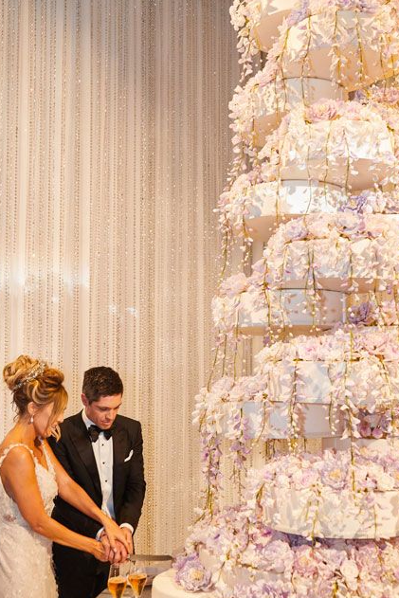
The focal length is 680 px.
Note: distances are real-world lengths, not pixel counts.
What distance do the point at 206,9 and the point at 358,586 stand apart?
4.79m

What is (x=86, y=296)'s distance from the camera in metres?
4.57

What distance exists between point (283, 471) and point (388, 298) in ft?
2.85

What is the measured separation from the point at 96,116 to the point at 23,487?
293 centimetres

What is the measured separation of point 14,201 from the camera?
14.1 ft

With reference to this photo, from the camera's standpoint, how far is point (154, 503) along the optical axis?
189 inches

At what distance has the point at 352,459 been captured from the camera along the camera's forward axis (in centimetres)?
226

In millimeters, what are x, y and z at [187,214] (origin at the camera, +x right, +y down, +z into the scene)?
(-95, -646, 5308)

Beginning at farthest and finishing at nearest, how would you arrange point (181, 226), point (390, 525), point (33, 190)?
point (181, 226) → point (33, 190) → point (390, 525)

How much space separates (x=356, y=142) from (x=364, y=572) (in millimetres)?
1494

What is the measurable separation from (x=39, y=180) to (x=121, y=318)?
1069mm

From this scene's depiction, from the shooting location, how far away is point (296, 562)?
2180 millimetres

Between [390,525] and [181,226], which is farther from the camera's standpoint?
[181,226]

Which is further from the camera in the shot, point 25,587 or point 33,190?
point 33,190

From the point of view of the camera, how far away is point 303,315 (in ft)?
8.38

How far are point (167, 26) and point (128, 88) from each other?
693mm

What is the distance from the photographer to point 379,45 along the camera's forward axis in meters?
2.60

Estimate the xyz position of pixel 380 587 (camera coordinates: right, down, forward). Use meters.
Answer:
(0.57, 0.91, 2.07)

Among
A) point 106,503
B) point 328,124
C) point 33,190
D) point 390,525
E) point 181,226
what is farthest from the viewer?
point 181,226

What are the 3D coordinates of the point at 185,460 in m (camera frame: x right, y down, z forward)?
(-0.11, 1.20, 4.99)

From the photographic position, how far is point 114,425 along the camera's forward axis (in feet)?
12.4

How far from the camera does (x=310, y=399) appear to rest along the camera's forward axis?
2.32 meters
